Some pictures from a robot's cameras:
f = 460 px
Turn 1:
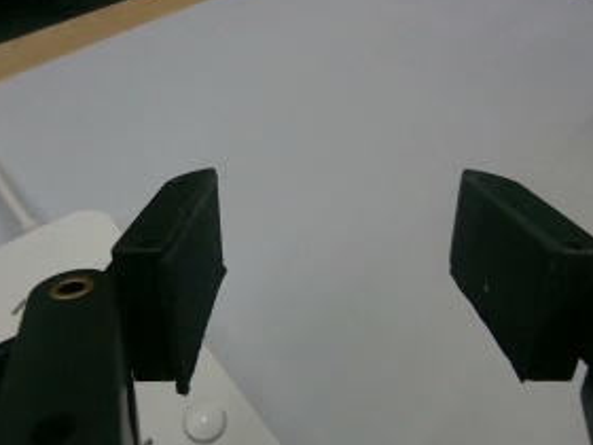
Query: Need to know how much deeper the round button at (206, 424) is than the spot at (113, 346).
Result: 4.2 in
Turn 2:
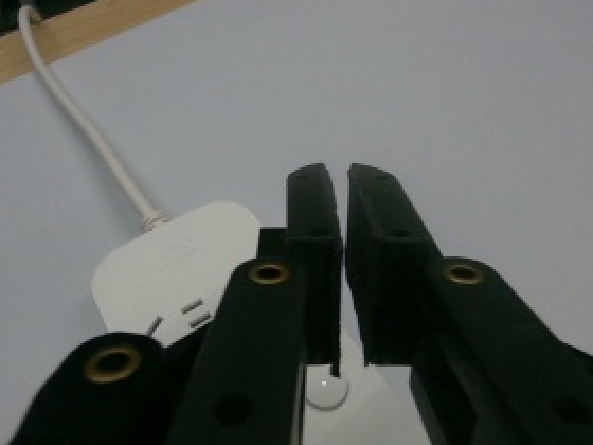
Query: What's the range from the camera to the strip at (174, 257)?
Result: 6.9 in
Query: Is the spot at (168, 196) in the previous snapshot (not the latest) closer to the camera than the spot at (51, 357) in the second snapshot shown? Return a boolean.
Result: true
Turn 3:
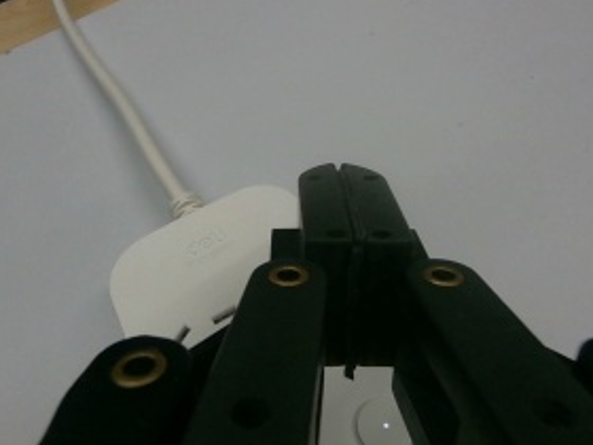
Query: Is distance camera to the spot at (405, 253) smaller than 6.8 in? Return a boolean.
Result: true
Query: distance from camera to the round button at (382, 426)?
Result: 4.5 in
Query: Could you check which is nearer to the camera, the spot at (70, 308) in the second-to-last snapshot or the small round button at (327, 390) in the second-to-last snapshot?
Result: the small round button at (327, 390) in the second-to-last snapshot
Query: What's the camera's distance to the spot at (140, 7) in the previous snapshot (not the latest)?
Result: 15.4 in
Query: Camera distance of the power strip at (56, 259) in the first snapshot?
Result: 8.5 in
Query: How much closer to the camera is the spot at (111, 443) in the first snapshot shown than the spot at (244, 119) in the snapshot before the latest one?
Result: 9.0 in
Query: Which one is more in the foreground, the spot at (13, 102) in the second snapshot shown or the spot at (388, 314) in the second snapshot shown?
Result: the spot at (388, 314) in the second snapshot shown
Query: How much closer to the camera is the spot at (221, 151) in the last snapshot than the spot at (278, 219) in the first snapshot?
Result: 2.3 in
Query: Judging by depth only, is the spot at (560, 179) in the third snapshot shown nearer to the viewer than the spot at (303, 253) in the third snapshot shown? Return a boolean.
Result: false
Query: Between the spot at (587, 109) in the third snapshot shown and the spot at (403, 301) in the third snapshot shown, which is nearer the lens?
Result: the spot at (403, 301) in the third snapshot shown
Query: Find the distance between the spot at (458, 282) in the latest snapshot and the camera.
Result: 3.0 in
